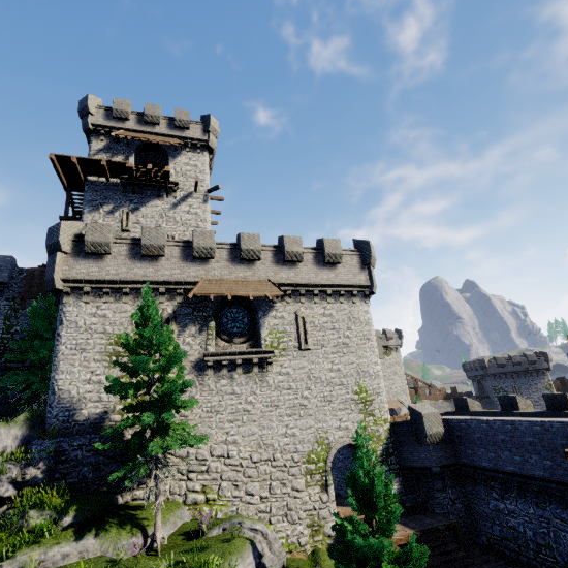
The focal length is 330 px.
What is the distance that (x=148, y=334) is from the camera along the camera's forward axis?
14.2m

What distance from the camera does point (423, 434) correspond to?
66.0 ft

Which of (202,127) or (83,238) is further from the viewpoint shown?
(202,127)

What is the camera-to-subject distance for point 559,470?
49.8 feet

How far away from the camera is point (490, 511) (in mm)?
18818

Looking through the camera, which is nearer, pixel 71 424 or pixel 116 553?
pixel 116 553

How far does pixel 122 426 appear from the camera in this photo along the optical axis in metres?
13.8

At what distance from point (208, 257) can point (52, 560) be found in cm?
1524

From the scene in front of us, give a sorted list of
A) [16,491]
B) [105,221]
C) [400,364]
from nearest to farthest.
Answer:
1. [16,491]
2. [105,221]
3. [400,364]

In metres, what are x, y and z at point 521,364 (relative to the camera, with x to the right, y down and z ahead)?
(42.43, 14.45, 60.24)

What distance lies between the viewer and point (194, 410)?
1802 centimetres

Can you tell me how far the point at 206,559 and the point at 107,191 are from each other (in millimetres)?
25733

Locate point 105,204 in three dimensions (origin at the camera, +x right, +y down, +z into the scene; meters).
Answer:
(-14.24, -6.27, 26.11)

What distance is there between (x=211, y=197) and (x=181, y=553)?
25907mm

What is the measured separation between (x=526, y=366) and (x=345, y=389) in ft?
184

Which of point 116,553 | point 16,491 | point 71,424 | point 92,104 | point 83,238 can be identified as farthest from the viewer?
point 92,104

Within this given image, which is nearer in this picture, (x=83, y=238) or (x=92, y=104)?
(x=83, y=238)

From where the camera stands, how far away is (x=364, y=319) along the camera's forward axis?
2349 cm

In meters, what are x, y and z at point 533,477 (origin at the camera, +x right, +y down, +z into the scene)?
(12.12, 9.45, 16.22)

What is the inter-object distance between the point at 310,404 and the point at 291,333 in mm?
4526

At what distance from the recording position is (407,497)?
19.9 meters

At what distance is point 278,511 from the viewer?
1703 cm

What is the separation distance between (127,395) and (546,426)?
19244 millimetres
